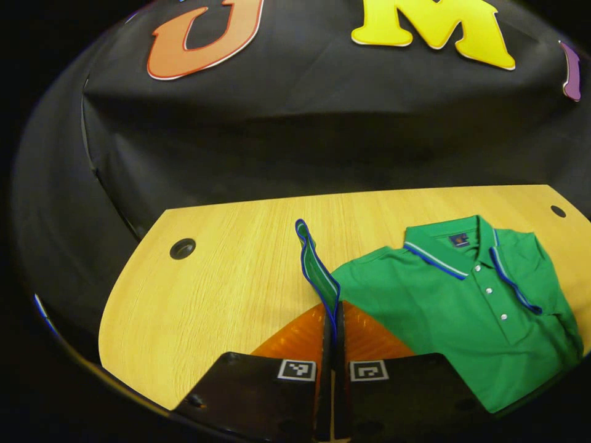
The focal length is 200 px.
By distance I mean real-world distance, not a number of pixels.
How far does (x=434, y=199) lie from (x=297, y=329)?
0.35 meters

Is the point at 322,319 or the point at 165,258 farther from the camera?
the point at 165,258

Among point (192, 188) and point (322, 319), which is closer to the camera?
point (322, 319)

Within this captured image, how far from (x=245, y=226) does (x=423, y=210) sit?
0.32 metres

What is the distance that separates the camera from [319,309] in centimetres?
13.3

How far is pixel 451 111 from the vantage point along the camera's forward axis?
8.50 inches

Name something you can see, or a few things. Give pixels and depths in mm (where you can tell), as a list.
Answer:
- lifted sleeve (315, 270)
- booth wall (335, 135): 295 mm
- shirt (465, 307): 138 mm

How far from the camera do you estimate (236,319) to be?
0.19 m

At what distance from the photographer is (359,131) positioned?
0.932 feet

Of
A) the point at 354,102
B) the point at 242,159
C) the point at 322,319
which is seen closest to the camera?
the point at 322,319

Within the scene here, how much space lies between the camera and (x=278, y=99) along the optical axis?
0.863 feet

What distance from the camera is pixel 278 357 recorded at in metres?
0.07

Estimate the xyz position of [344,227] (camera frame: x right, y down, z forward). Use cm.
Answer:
(7.5, 1.0, 29.7)

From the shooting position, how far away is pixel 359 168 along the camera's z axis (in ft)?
1.09

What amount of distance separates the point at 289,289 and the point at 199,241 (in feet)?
0.68

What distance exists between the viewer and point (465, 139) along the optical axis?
24.3 centimetres

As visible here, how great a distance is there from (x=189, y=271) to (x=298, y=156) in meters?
0.28

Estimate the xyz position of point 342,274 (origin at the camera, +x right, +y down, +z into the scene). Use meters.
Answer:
(0.056, 0.073, 0.227)
